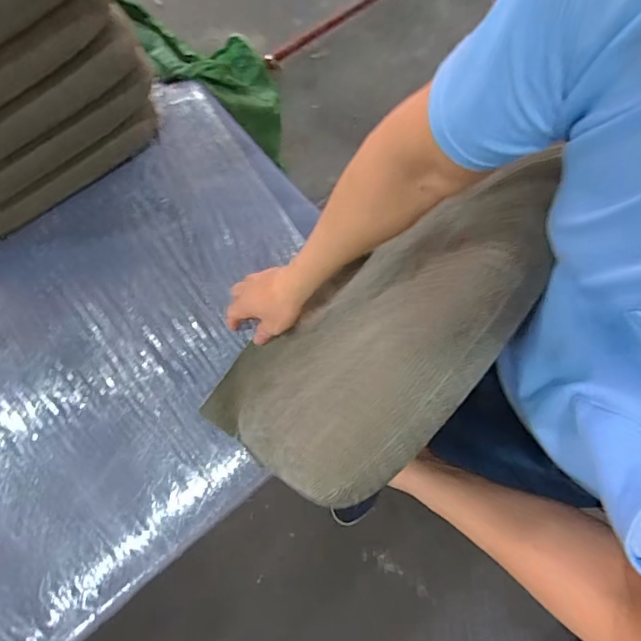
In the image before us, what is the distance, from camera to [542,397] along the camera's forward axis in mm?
382

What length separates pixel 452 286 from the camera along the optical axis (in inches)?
14.19

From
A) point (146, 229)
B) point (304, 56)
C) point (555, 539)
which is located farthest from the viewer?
point (304, 56)

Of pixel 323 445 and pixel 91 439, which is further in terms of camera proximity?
pixel 91 439

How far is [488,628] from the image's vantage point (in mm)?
1196

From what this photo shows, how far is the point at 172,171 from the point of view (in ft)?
2.549

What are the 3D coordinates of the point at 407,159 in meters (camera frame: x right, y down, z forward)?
(0.077, -0.143, 0.410)

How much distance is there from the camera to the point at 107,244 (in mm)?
747

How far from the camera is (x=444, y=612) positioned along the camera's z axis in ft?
3.964

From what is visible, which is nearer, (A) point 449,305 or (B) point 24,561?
(A) point 449,305

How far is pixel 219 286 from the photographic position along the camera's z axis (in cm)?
74.0

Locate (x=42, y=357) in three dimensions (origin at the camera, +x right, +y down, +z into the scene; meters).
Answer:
(-0.423, 0.056, 0.705)

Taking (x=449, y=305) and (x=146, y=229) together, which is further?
(x=146, y=229)

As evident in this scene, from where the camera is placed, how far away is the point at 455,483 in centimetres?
48.2

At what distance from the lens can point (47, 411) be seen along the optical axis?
0.680 meters

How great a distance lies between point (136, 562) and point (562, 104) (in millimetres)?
706

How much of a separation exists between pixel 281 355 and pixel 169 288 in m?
0.219

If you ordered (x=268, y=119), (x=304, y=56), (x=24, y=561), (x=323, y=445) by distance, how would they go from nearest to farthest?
(x=323, y=445) < (x=24, y=561) < (x=268, y=119) < (x=304, y=56)

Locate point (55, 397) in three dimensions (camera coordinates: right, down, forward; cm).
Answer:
(-39.3, 11.4, 68.8)

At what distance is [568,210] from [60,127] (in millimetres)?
682

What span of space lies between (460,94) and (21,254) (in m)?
0.719

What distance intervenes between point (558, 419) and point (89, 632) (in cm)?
65.3

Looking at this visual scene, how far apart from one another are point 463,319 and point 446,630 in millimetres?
1206
